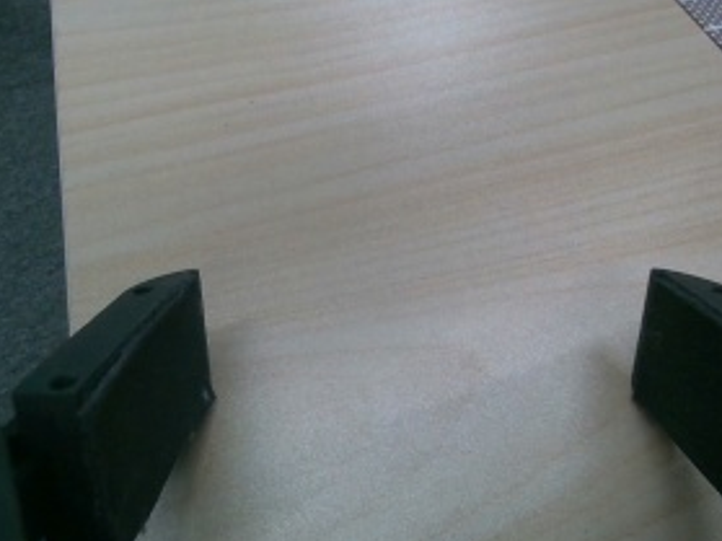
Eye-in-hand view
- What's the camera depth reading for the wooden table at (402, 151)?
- 13.0 centimeters
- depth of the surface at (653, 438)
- 9.9 centimeters
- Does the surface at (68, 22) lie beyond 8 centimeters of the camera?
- yes
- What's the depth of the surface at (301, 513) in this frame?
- 9.3 centimeters
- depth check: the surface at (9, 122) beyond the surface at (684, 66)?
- yes
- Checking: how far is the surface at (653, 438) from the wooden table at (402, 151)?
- 7.8 centimeters
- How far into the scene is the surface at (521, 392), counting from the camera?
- 10.3 centimeters
